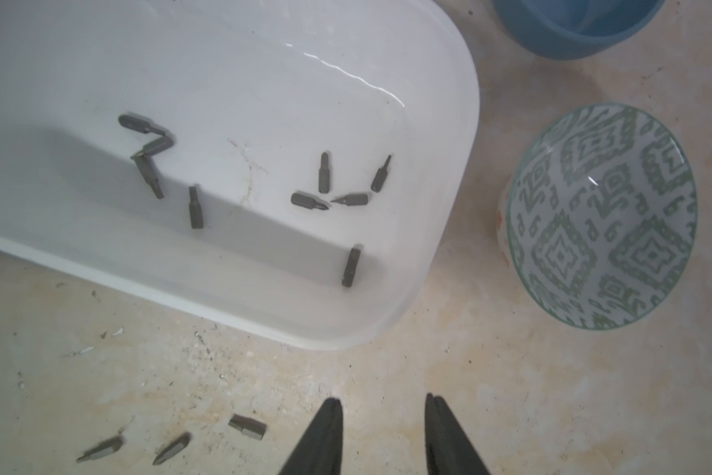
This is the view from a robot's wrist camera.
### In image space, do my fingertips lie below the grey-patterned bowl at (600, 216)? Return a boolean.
True

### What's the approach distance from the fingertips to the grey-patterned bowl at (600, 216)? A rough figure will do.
~12 cm

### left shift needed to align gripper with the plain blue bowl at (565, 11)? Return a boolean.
False

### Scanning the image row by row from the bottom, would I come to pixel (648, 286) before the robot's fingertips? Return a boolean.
False

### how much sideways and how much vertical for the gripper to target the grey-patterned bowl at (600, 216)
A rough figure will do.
Right by 15 cm, up by 2 cm

